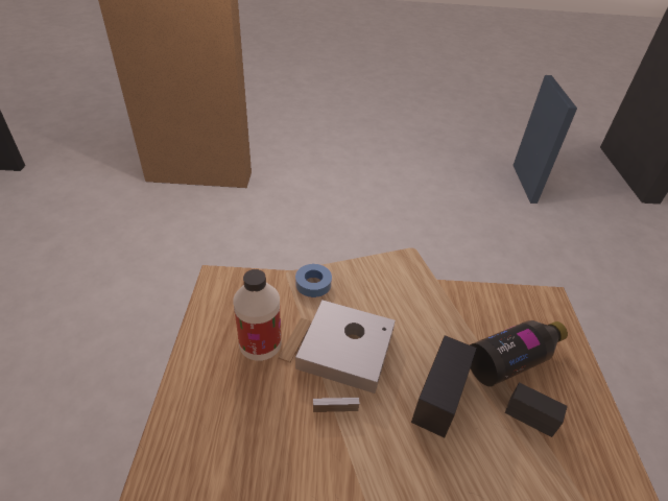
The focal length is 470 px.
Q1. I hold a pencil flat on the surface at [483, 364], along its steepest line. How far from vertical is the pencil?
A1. 0 degrees

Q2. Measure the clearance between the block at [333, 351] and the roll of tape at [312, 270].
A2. 0.034 m

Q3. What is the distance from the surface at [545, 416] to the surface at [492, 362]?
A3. 0.093 m

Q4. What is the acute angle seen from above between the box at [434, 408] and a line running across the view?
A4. 63 degrees

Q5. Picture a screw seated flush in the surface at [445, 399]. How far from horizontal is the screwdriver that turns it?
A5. 90 degrees

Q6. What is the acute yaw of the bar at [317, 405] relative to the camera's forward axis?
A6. 84 degrees

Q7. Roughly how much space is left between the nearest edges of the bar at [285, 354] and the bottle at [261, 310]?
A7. 0.006 m

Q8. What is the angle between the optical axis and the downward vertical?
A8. 48 degrees

